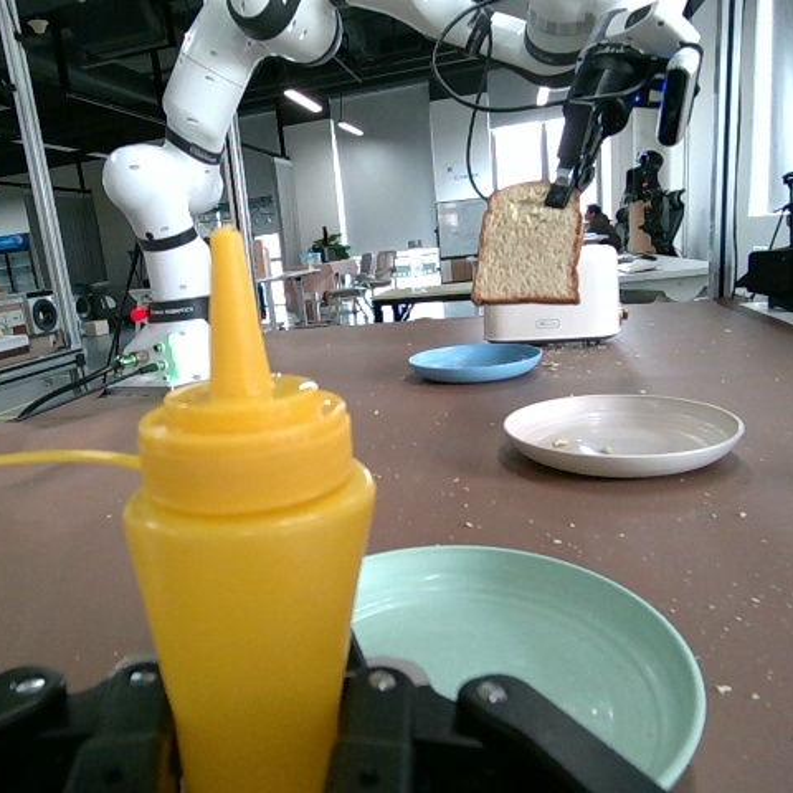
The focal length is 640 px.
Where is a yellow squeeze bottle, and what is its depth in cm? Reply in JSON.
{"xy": [248, 519], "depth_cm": 9.4}
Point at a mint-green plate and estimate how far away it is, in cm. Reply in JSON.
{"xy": [468, 612], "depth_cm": 34.2}
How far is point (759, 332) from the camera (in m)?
1.056
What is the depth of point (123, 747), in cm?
9.2
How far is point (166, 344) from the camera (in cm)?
106.4
